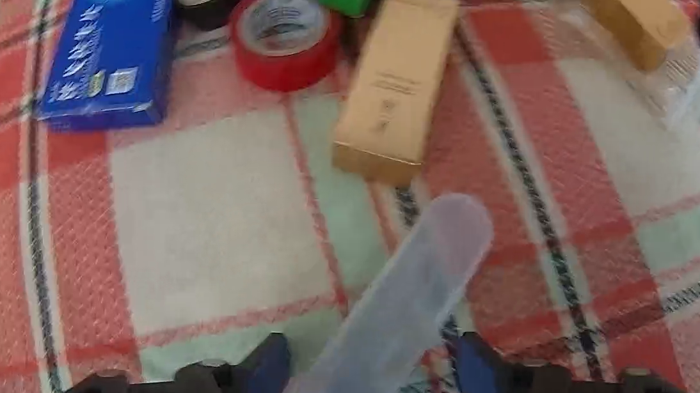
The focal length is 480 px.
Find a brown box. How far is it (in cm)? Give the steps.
Location: (381, 130)
Edges: (356, 75), (437, 95)
Span in the image = sqrt((437 - 356)**2 + (95 - 75)**2) = 83 px
Physical span ~ 3.0 cm
Depth = focal length * physical span / span in the image = 480 * 3.0 / 83 = 17.3 cm
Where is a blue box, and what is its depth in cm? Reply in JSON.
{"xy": [111, 64], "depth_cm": 16.9}
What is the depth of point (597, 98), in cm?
20.2
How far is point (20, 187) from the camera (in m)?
0.171
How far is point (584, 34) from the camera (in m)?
0.212
